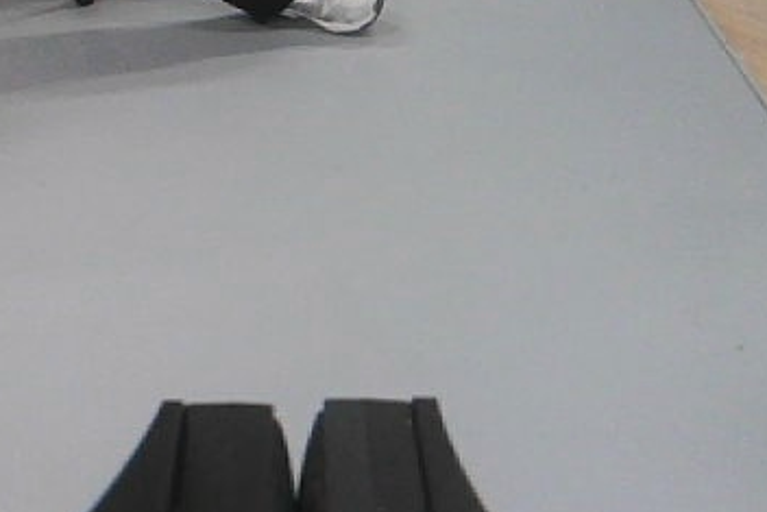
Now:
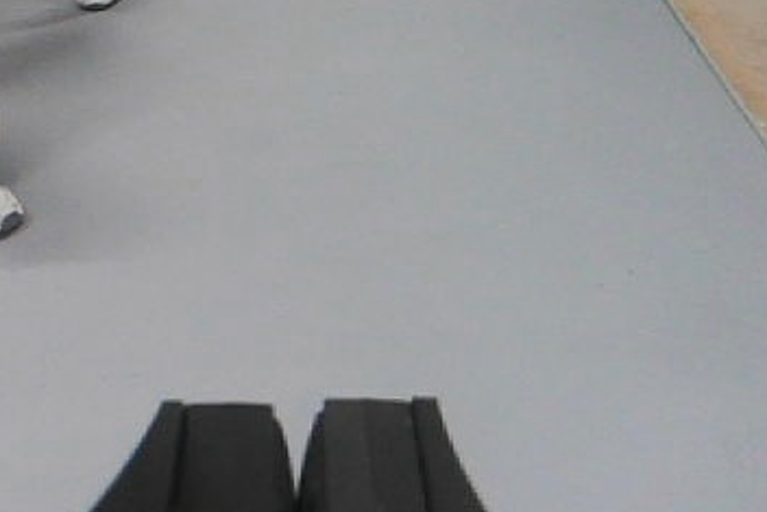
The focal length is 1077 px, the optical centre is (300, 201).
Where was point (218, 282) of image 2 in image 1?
[248, 184]
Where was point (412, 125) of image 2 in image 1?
[424, 58]
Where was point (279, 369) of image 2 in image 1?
[301, 252]
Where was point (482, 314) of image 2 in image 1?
[481, 210]
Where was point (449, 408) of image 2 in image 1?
[449, 281]
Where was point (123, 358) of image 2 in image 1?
[163, 242]
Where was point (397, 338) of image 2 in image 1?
[406, 229]
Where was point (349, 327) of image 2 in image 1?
[363, 220]
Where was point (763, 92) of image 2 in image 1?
[745, 31]
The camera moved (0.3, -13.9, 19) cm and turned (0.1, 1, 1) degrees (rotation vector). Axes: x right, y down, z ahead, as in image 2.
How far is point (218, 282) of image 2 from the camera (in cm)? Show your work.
In image 1: (248, 184)
Lens distortion: small
With the camera's turn undone = (248, 184) rotated by (-0.1, -1, -1) degrees = (229, 187)
Shift in y = 187 − 282 = -95 px
Pixels from centre = 187 − 201 = -14 px
Depth = (focal length × move down − pixels from centre × move ahead) / shift = (1077 × (-13.9) − (-14) × 19) / (-95) = (-14970.3 − (-266)) / (-95) = -14704.3 / (-95) = 154.8 cm
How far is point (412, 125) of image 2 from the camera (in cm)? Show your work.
In image 1: (424, 58)
Lens distortion: small
With the camera's turn undone = (424, 58) rotated by (-0.1, -1, -1) degrees = (402, 58)
Shift in y = 58 − 125 = -67 px
Pixels from centre = 58 − 201 = -143 px
Depth = (focal length × move down − pixels from centre × move ahead) / shift = (1077 × (-13.9) − (-143) × 19) / (-67) = (-14970.3 − (-2717)) / (-67) = -12253.3 / (-67) = 182.9 cm
